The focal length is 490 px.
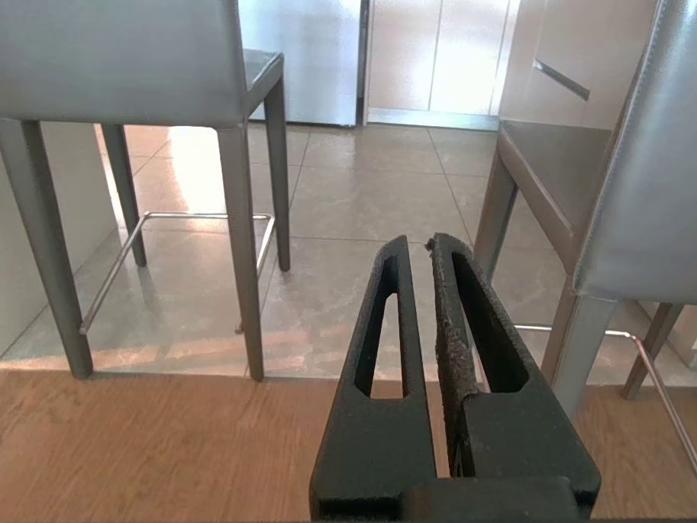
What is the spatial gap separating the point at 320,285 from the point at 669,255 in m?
0.994

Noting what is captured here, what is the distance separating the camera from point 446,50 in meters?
2.336

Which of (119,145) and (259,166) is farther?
(259,166)

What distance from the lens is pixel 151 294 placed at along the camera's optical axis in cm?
125.9

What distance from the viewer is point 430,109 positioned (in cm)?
251.5

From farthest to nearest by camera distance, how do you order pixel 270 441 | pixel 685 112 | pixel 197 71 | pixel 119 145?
1. pixel 119 145
2. pixel 270 441
3. pixel 197 71
4. pixel 685 112

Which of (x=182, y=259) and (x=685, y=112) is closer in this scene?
(x=685, y=112)

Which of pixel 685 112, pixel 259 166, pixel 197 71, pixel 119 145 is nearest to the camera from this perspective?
pixel 685 112

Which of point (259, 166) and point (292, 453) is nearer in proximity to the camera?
point (292, 453)

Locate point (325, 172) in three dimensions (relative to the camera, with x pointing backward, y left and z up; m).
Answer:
(-2.000, 0.087, 0.355)

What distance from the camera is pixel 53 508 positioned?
787 millimetres

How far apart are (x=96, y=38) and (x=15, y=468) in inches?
27.35

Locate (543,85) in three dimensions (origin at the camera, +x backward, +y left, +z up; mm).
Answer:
(-1874, -769, 690)

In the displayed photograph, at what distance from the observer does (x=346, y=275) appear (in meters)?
1.369

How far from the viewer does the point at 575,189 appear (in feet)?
1.717

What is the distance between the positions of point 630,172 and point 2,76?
79.4cm

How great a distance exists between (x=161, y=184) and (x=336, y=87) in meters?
1.029

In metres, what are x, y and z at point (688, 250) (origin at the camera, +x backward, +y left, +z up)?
(-0.386, -0.284, 0.009)

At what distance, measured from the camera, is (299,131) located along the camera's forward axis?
2425mm

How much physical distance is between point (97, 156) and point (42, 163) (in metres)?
0.632

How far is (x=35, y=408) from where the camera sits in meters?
0.951

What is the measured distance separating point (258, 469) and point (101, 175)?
98.7 centimetres

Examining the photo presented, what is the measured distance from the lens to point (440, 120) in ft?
8.363
